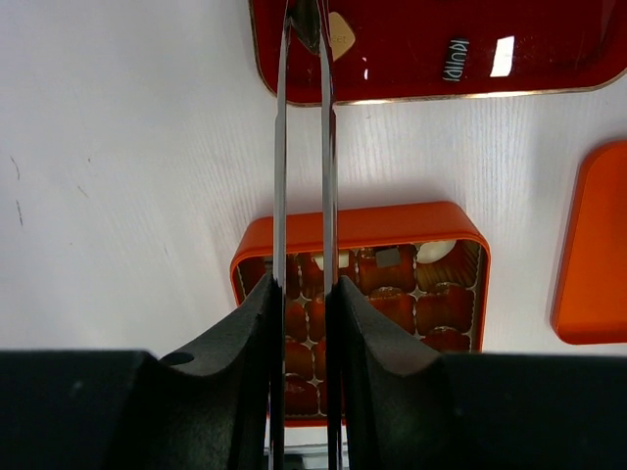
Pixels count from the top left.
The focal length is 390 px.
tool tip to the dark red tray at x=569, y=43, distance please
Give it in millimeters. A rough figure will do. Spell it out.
two hundred forty-two millimetres
